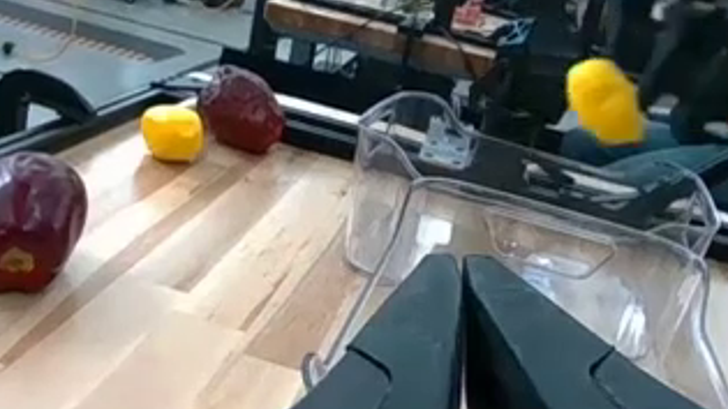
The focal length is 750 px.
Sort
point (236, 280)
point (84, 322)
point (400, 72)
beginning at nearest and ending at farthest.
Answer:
point (84, 322)
point (236, 280)
point (400, 72)

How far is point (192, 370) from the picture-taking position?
404 millimetres

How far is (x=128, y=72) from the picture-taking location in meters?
3.91

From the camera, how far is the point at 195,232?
0.55m

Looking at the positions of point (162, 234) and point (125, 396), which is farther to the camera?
point (162, 234)

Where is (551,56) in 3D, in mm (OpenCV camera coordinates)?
(176, -139, 690)

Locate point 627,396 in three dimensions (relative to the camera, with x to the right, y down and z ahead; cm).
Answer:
(2.3, 1.7, 6.6)

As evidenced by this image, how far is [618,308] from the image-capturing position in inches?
22.03

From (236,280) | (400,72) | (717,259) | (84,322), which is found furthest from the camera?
(400,72)

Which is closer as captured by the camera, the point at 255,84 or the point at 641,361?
the point at 641,361

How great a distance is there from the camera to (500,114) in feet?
2.35

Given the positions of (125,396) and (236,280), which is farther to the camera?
(236,280)

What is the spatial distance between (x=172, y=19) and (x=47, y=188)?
491.7 centimetres

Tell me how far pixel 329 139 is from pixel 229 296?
1.085 ft

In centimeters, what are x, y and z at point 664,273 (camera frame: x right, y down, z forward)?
(22.7, 5.2, 55.8)

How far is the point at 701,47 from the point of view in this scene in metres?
0.51

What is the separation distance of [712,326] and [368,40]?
4.280ft

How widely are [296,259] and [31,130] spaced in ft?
0.86

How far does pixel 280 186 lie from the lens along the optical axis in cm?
67.2

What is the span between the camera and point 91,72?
12.391 ft

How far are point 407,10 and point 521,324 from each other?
6.391 feet

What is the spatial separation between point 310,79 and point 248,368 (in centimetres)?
139.5

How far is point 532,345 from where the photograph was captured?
76mm
